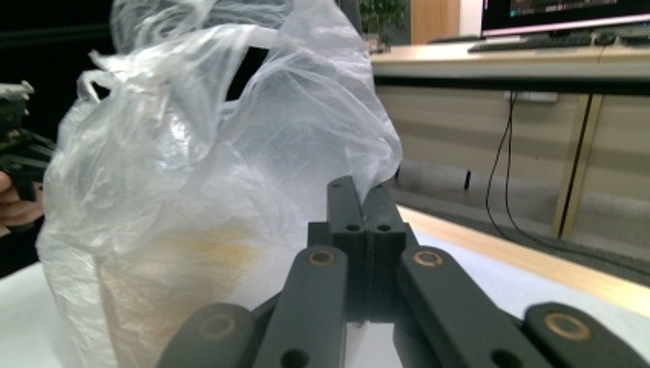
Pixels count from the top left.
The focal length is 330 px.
Find the monitor. Give the pixel, then the depth in centimetres. 566,16, 141.6 centimeters
